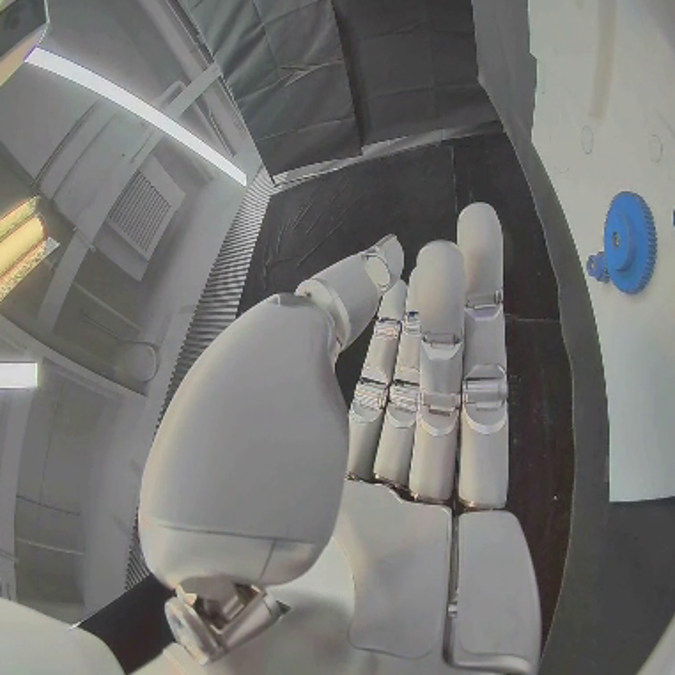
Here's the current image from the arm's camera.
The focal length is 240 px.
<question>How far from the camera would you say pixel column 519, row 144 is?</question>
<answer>That's 11.6 in.</answer>
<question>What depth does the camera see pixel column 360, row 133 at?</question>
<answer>It's 41.7 in away.</answer>
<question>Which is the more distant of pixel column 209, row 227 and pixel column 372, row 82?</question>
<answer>pixel column 209, row 227</answer>
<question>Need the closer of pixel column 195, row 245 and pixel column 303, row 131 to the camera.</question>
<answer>Pixel column 303, row 131 is the nearer one.</answer>
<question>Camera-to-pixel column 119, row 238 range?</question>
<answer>50.8 in or so.</answer>
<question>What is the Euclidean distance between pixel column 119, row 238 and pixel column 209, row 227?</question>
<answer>Just about 29.8 in.</answer>
